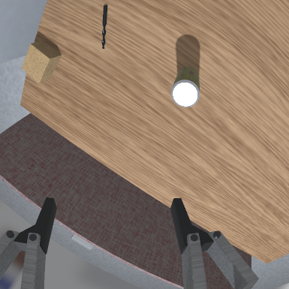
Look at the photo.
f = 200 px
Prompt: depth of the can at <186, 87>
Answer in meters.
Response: 0.341 meters

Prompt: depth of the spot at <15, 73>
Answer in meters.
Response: 1.683 meters

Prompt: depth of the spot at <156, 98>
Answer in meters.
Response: 0.507 meters

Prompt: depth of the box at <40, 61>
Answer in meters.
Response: 0.460 meters

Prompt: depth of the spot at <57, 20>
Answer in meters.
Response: 0.440 meters

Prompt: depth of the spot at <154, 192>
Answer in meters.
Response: 0.696 meters

